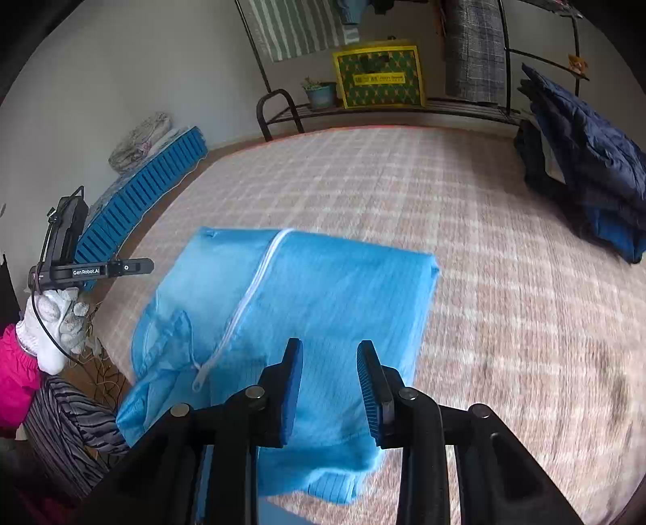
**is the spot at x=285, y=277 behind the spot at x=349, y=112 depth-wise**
No

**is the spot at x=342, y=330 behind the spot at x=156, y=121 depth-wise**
No

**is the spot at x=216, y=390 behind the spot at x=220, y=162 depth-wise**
No

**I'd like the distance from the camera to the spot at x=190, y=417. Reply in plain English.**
Looks like 62 millimeters.

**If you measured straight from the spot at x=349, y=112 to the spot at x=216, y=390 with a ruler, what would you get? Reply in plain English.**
Approximately 1057 millimeters.

